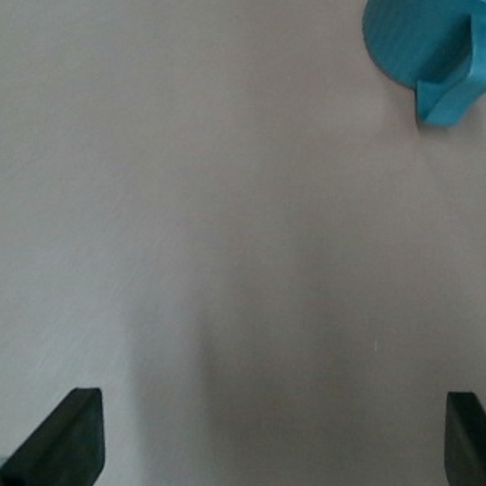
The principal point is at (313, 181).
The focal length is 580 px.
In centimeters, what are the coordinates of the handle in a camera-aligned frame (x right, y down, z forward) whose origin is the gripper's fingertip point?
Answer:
(7.3, -10.1, 11.5)
